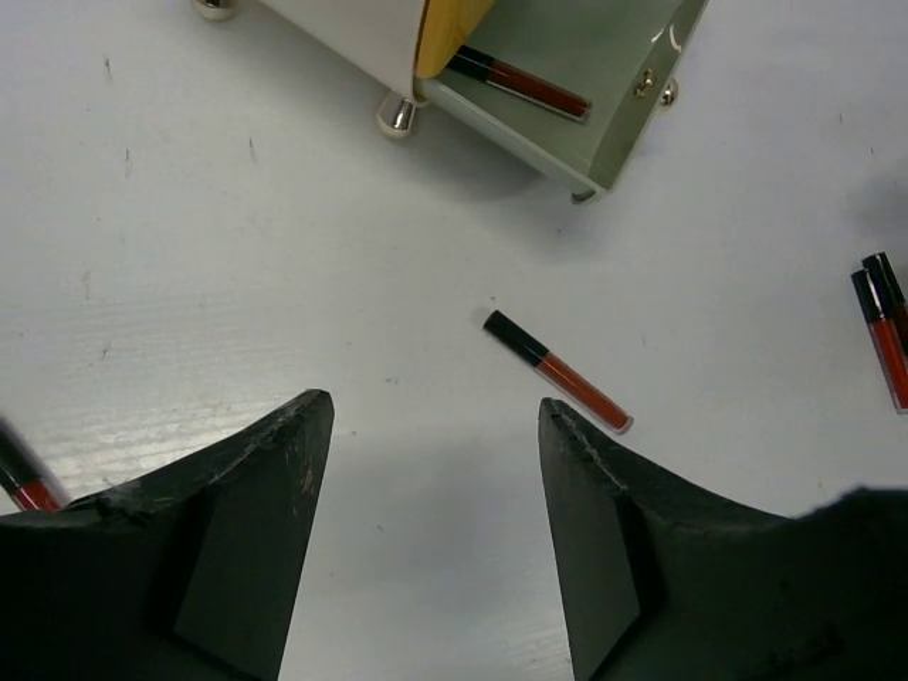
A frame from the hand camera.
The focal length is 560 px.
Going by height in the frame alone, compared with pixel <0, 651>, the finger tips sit higher.
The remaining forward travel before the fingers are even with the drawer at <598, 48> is 316 mm.
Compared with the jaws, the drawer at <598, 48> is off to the right.
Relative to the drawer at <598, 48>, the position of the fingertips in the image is lower.
